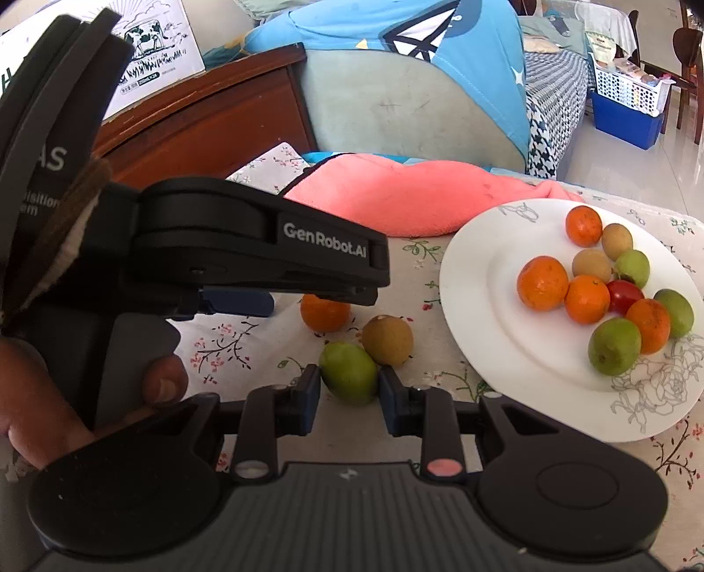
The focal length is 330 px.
estimated depth of the round white plate at <492, 308>: 18.5 centimeters
farther from camera (pixel <239, 106> vs pixel <602, 160>): pixel <602, 160>
pixel <239, 106> to pixel <337, 48> straight line: 15.5 centimeters
3D distance between the round white plate at <492, 308> and pixel <421, 320>: 4.5 centimeters
lens-to-pixel <337, 48> distance: 34.9 centimeters
